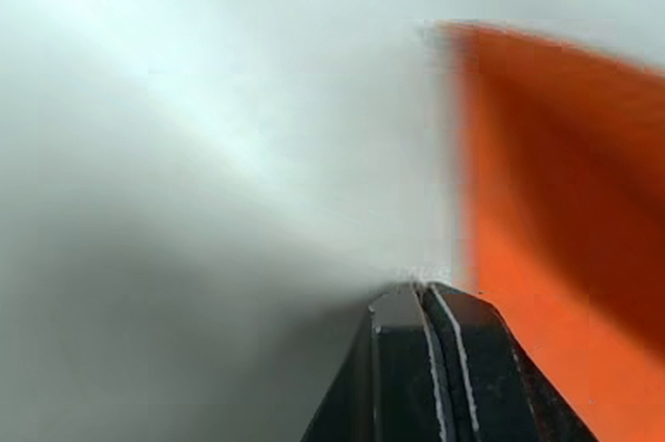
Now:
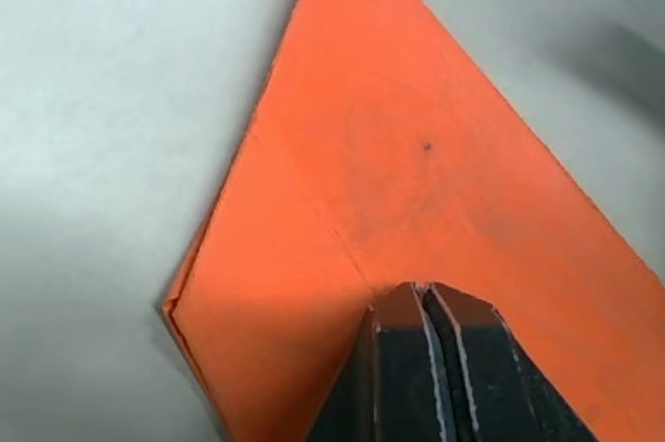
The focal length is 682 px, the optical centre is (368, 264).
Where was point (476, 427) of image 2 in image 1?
on the gripper
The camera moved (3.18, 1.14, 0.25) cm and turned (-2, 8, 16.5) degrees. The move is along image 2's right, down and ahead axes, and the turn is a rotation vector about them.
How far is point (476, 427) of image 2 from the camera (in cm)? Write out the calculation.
Match in image 1: it moves with the camera, so can't triangulate
Estimated depth ≈ 6.5 cm
